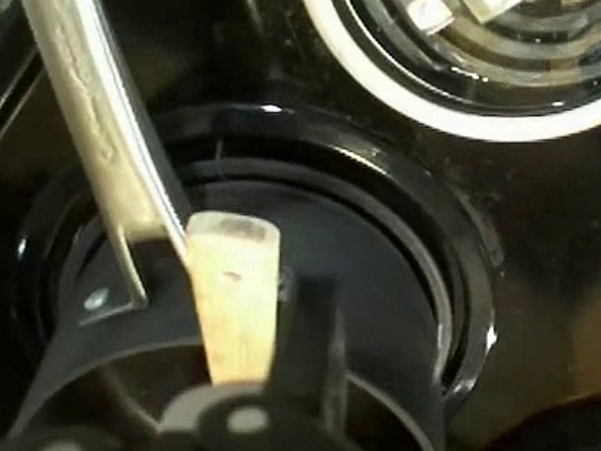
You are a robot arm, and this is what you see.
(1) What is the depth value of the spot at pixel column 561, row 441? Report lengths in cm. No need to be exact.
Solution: Looks like 56 cm.
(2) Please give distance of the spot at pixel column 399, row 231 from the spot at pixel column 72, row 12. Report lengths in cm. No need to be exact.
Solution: Straight line: 20 cm.
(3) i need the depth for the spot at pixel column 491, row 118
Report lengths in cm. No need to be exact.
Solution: Roughly 45 cm from the viewpoint.
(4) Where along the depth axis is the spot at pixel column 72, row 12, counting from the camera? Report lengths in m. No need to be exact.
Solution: That's 0.33 m.
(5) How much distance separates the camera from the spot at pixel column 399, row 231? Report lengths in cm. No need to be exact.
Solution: It's roughly 47 cm from the lens.
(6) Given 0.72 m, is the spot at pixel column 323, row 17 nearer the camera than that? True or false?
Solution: True
